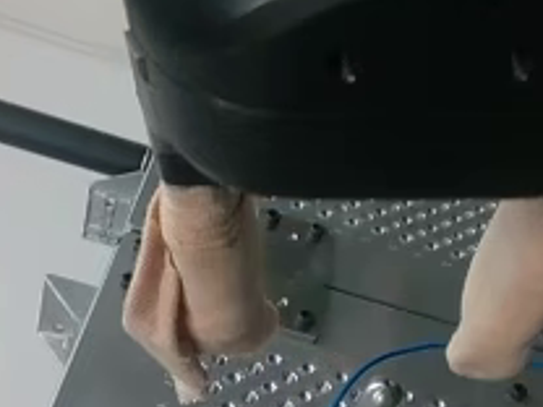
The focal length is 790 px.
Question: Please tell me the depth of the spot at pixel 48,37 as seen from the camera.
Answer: 1.809 m

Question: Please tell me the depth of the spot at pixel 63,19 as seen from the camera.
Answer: 1.759 m

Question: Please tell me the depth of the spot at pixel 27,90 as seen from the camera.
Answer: 1.663 m

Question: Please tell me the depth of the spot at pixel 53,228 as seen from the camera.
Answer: 1.480 m

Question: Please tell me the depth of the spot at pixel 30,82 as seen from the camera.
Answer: 1.683 m

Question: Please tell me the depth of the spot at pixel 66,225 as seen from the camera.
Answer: 1.492 m

